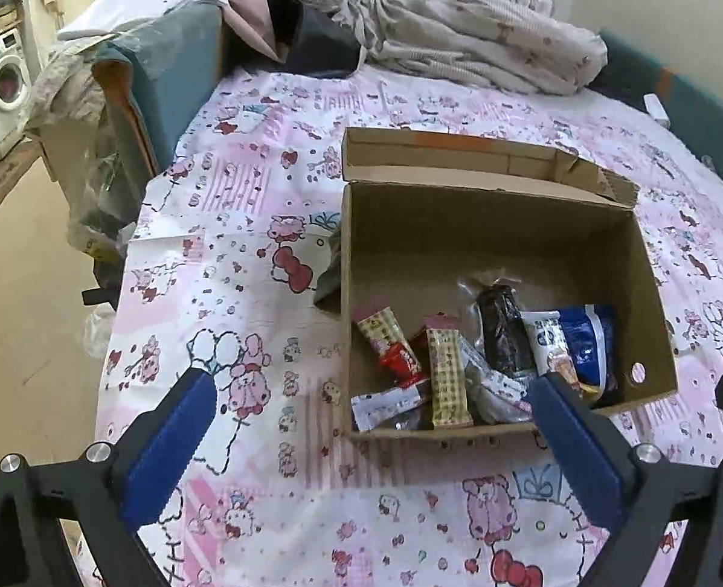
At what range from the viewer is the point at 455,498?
0.865 ft

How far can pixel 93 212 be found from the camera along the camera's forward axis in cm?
54.4

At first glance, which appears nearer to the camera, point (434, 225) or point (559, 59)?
point (434, 225)

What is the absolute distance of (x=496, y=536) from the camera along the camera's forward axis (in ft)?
0.79

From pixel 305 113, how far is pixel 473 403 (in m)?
0.56

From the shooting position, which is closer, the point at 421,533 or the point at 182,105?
the point at 421,533

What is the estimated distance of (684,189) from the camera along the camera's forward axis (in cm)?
59.9

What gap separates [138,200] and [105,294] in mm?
225

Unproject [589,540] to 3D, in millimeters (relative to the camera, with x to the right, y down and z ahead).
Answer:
(195, 222, 227)

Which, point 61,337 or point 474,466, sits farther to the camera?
point 61,337

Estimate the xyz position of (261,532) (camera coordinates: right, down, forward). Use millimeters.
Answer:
(-77, 183, 234)

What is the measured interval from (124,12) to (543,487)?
1077 millimetres

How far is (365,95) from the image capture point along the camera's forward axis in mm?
743

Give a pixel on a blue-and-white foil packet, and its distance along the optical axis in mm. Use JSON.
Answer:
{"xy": [588, 339], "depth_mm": 300}

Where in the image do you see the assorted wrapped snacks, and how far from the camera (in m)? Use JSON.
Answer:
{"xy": [449, 375], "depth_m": 0.294}

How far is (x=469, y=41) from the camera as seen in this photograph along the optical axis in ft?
2.65

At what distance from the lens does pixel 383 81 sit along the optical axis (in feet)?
2.64

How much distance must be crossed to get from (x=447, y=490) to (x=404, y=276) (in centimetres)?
20.1

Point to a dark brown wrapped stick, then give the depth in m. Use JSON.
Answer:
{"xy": [501, 330], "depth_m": 0.325}

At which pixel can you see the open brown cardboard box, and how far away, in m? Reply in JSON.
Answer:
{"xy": [498, 218], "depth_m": 0.313}

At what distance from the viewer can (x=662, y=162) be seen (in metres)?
0.67
